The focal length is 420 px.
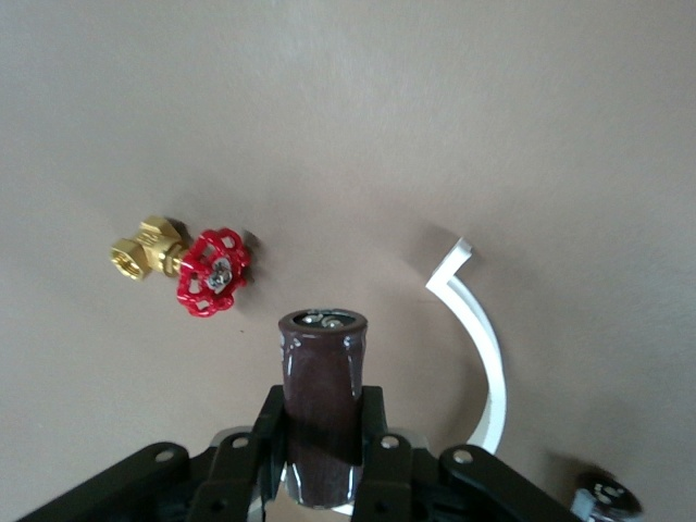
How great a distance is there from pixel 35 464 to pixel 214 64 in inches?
13.95

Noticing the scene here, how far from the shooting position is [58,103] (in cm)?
26.9

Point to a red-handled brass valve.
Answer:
[187, 264]

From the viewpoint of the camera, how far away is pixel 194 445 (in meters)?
0.30

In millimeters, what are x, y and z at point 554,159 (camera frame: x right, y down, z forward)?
(98, -52, 203)

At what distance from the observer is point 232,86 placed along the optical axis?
237 millimetres

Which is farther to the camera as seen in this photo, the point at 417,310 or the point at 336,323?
the point at 417,310

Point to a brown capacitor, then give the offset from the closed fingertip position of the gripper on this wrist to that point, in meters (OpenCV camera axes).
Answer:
(322, 419), offset (0.001, -0.012, -0.026)

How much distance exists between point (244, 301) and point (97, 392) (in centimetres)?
15.2

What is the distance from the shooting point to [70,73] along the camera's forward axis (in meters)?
0.26

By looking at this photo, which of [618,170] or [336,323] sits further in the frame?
[618,170]

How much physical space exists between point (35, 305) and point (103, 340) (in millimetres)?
63

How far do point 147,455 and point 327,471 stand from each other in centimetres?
5.8

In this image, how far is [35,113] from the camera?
0.28 m

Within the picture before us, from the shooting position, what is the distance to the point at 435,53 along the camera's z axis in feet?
0.68

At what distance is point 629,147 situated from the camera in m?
0.19

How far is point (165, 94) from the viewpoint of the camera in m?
0.25

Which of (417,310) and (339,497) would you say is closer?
(339,497)

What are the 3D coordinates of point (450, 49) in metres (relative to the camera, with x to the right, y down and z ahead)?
(0.048, -0.106, 0.204)
